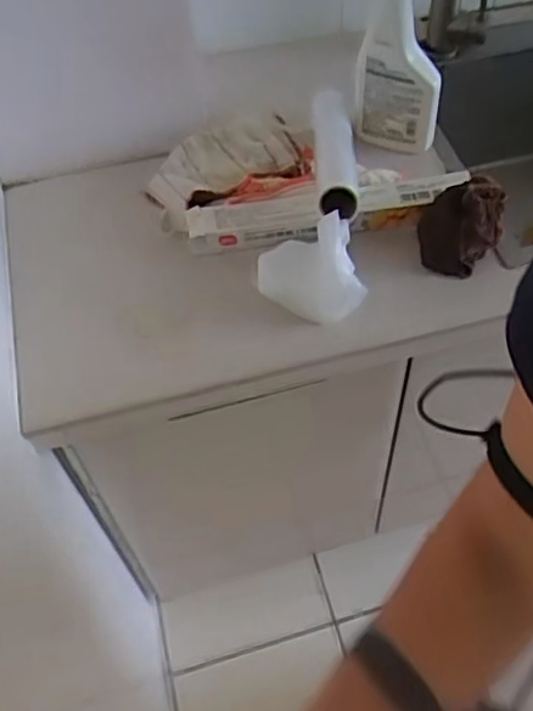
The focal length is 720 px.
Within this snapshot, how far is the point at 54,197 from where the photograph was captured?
92.3 centimetres

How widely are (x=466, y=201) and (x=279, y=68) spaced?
458 mm

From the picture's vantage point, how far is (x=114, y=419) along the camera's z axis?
740 mm

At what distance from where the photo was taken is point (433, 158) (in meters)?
0.909

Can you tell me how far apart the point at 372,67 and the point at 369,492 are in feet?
2.569

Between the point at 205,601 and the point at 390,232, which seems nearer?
the point at 390,232

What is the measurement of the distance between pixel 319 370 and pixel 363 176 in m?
0.237

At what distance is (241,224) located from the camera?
31.38 inches

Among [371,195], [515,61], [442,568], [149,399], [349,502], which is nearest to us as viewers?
[442,568]

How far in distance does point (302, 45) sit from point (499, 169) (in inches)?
15.27

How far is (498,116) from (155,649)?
1.100m

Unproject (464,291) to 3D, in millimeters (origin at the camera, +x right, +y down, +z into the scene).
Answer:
(224, -73, 795)

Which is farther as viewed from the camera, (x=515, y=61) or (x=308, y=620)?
(x=308, y=620)

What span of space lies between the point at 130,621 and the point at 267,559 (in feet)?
0.908

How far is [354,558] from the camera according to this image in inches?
54.00

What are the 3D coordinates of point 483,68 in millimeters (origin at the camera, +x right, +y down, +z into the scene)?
(324, -429, 1037)

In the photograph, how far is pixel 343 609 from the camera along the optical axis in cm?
137.5

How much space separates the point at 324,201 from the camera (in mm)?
744

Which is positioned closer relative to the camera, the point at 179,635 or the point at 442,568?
the point at 442,568

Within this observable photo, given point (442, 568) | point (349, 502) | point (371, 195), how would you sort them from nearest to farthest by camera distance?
point (442, 568) → point (371, 195) → point (349, 502)

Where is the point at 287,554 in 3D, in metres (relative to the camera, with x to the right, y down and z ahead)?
(0.045, 0.394, 1.444)

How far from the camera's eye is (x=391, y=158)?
0.896 meters

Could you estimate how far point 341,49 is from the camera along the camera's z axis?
105.4cm
